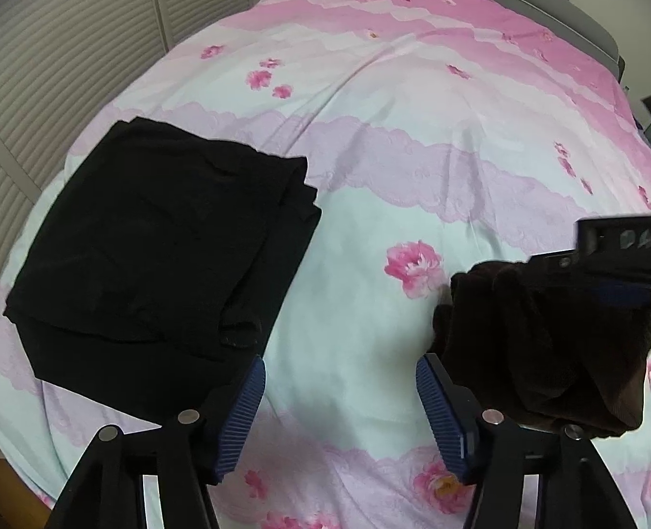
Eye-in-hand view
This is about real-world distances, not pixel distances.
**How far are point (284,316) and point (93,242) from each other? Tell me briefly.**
Straight line: 20.7cm.

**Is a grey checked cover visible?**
no

